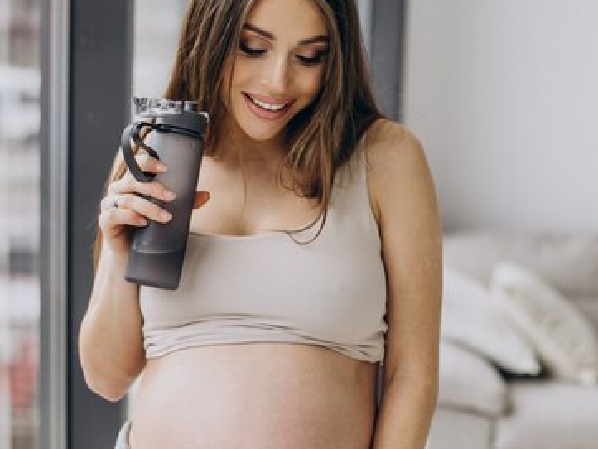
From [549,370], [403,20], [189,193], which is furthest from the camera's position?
[403,20]

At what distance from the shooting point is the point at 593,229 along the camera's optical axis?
4.32m

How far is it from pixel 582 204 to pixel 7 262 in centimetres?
307

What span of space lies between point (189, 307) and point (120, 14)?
719mm

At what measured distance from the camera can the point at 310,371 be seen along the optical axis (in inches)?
45.5

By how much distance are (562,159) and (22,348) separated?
2.99 metres

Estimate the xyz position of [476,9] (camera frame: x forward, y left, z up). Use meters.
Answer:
(4.32, -0.70, 0.86)

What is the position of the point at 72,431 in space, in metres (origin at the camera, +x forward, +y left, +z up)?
(1.86, 0.39, -0.35)

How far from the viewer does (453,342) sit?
3.19 meters

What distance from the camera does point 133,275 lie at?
1.09 m

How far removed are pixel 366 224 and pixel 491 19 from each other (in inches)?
131

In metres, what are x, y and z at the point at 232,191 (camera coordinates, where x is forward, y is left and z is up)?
(1.24, 0.07, 0.04)

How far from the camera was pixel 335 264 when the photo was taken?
3.72 feet

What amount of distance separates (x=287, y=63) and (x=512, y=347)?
221cm

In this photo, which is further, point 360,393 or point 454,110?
point 454,110

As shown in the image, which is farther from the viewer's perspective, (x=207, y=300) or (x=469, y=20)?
(x=469, y=20)

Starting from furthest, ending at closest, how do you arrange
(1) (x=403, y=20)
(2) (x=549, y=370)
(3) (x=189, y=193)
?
(1) (x=403, y=20)
(2) (x=549, y=370)
(3) (x=189, y=193)

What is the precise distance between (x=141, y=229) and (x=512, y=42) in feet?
11.3

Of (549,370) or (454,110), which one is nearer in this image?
(549,370)

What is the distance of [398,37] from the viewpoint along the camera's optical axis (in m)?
4.13

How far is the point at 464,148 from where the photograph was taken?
172 inches

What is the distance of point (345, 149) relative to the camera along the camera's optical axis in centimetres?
121

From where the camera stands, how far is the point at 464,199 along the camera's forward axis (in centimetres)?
440
